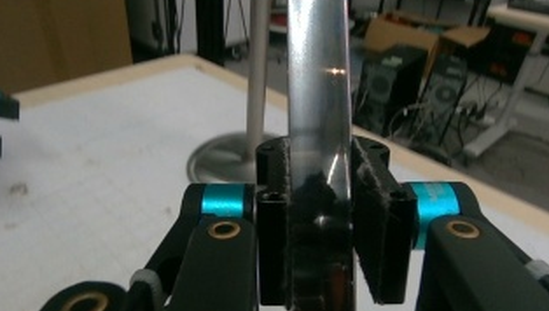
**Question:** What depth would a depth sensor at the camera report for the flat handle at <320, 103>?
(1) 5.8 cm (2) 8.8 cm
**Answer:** 2

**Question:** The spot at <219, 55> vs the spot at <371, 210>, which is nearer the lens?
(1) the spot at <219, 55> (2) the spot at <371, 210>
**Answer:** 2

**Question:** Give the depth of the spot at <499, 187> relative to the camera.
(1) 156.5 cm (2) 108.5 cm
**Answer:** 1

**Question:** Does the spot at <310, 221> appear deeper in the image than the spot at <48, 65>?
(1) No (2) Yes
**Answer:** 1

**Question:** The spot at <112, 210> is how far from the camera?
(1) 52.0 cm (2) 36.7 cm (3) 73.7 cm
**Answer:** 2

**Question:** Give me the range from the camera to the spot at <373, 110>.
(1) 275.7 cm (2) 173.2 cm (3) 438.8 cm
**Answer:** 2

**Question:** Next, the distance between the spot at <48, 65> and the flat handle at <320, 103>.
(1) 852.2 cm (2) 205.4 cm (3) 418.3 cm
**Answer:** 2

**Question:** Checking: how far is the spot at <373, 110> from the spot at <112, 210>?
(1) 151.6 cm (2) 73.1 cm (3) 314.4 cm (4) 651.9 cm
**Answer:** 1

